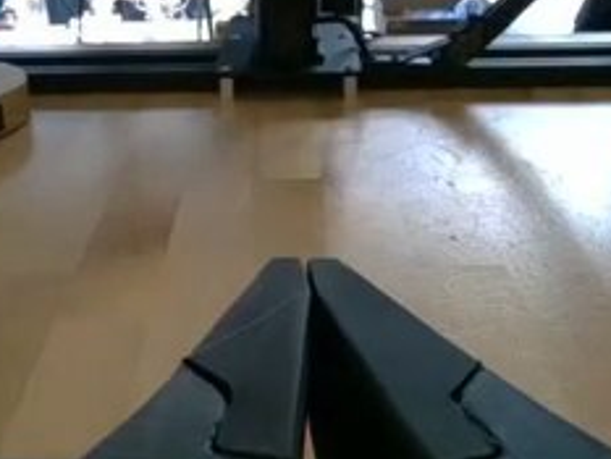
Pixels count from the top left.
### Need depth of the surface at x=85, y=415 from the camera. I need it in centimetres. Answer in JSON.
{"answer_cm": 36.3}

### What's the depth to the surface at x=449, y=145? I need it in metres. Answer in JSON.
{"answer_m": 0.635}

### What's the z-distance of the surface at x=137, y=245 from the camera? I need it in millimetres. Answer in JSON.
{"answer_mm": 496}

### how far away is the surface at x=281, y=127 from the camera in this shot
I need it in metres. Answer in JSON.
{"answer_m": 0.668}

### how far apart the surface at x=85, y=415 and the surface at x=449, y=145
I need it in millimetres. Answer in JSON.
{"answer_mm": 366}

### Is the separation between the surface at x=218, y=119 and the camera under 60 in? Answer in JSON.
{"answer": true}

